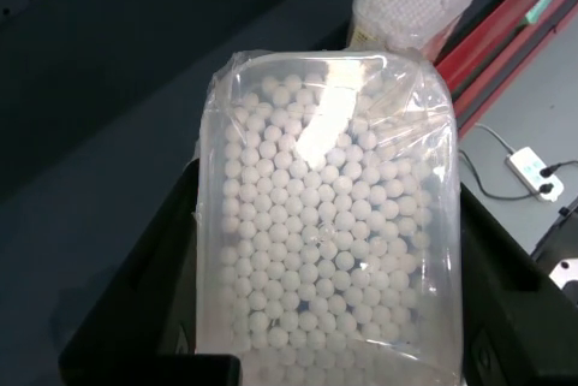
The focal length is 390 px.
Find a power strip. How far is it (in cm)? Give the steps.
Pixel: (524, 162)
Edges: (515, 153), (556, 198)
Span in the image = √((556 − 515)² + (198 − 153)²) = 61 px
Actual span ≈ 18.9 cm
Distance = focal length × actual span ÷ span in the image = 390 × 18.9 ÷ 61 = 120.8 cm
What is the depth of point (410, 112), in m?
0.107
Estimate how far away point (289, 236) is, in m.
0.105
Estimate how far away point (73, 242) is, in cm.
28.2
